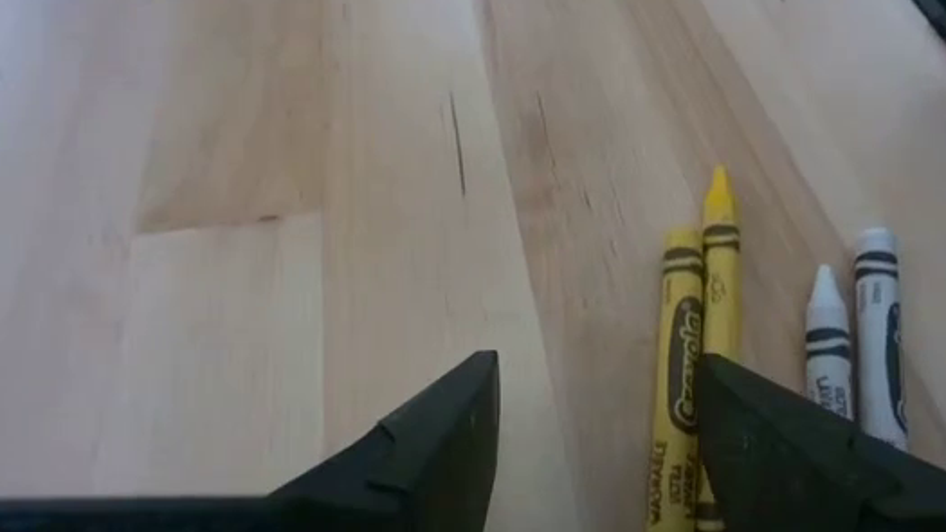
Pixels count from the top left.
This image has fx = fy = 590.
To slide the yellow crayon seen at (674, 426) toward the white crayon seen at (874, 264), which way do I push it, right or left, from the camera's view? right
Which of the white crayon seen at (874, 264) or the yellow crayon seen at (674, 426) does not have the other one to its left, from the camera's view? the yellow crayon
